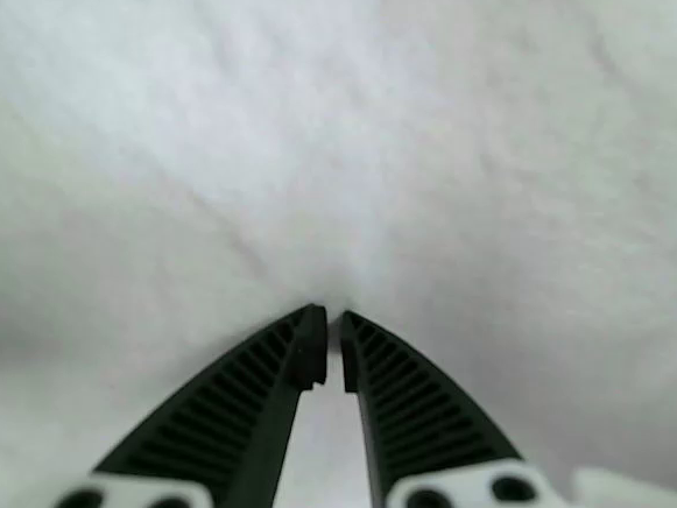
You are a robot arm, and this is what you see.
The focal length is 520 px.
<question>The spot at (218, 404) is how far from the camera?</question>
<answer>Measured from the camera, the spot at (218, 404) is 0.102 metres away.</answer>
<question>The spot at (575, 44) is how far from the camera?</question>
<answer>Measured from the camera, the spot at (575, 44) is 0.132 metres away.</answer>
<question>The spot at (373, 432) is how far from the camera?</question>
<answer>Measured from the camera, the spot at (373, 432) is 0.092 metres away.</answer>
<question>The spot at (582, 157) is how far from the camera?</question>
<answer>Measured from the camera, the spot at (582, 157) is 0.144 metres away.</answer>
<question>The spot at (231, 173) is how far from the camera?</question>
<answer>Measured from the camera, the spot at (231, 173) is 0.143 metres away.</answer>
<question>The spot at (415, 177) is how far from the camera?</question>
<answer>Measured from the camera, the spot at (415, 177) is 0.145 metres away.</answer>
